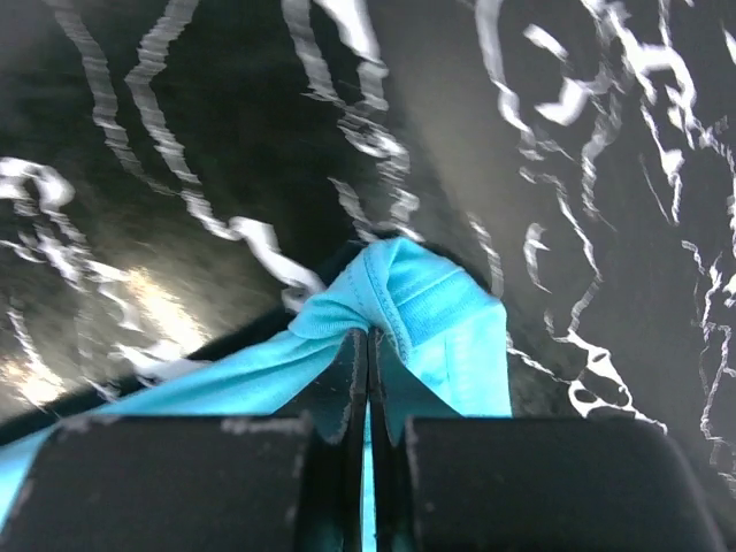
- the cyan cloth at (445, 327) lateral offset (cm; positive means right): 2.8
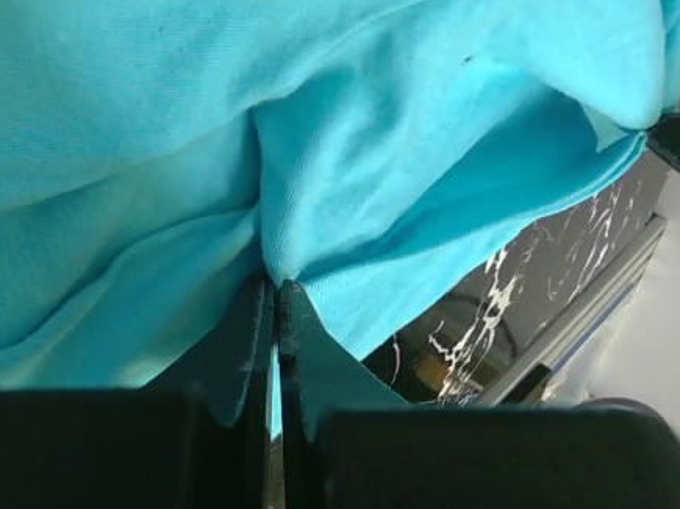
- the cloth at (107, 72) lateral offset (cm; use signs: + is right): -2.5
